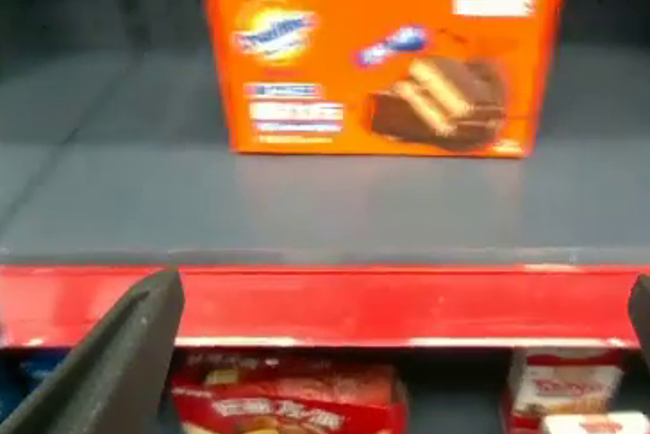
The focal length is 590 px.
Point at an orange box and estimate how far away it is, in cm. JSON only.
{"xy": [381, 66], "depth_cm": 32.3}
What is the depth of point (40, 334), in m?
0.297
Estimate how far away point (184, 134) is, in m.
0.366
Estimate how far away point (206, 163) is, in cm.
34.3
